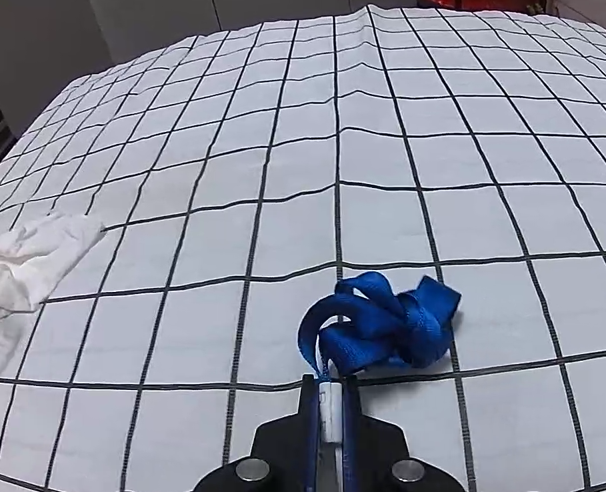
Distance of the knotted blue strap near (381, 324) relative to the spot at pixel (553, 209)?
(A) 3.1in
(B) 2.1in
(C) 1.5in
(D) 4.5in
(D)
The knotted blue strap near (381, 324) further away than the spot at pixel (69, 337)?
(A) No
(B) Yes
(A)
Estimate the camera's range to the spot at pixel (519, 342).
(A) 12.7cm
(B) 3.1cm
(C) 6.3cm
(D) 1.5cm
(A)
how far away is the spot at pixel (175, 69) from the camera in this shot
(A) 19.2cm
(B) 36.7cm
(B)
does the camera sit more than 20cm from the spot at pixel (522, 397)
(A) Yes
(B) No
(B)
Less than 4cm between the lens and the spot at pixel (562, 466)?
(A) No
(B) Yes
(A)
